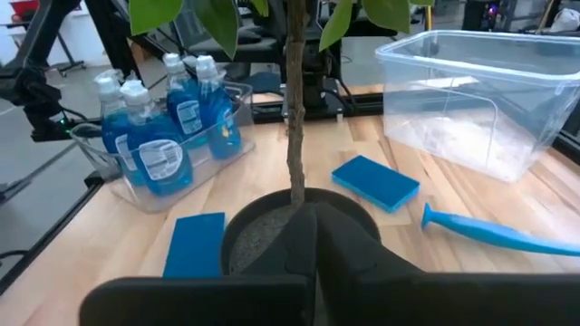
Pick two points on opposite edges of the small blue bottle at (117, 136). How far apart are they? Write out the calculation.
Physical size ≈ 15.2 cm
Edge pixels: (102, 72), (127, 178)
Size in the image = √((127 - 102)² + (178 - 72)²) = 109 px
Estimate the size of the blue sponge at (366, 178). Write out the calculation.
Physical size ≈ 10.9 cm
Edge pixels: (340, 165), (409, 199)
Size in the image = √((409 - 340)² + (199 - 165)²) = 77 px
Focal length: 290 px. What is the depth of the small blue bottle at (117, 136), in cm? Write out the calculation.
Distance = focal length × physical size / size in the image = 290 × 15.2 / 109 = 40.4 cm
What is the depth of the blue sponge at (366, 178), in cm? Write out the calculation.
Distance = focal length × physical size / size in the image = 290 × 10.9 / 77 = 41.1 cm
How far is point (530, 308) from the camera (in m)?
0.036
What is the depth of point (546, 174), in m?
0.394
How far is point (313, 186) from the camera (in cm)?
42.8
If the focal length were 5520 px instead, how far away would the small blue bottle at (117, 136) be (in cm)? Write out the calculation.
Distance = focal length × physical size / size in the image = 5520 × 15.2 / 109 = 769.8 cm
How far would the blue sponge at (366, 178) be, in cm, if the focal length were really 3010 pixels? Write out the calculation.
Distance = focal length × physical size / size in the image = 3010 × 10.9 / 77 = 426.1 cm
